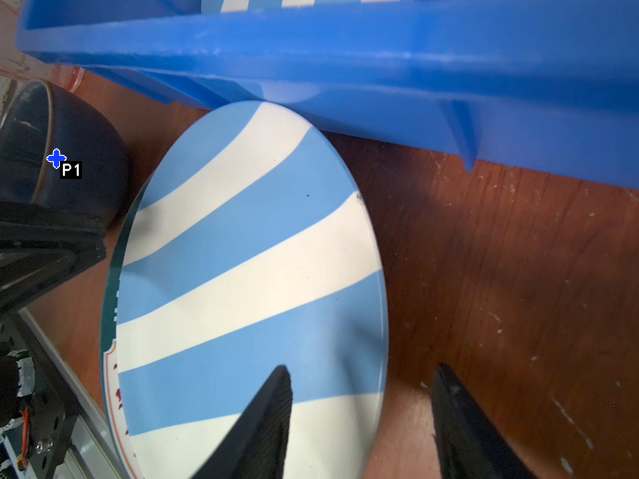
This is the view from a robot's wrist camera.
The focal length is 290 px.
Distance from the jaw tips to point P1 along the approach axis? roughly 14.3 centimeters
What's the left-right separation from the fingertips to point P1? left 21.7 centimeters
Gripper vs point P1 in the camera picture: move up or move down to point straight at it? up
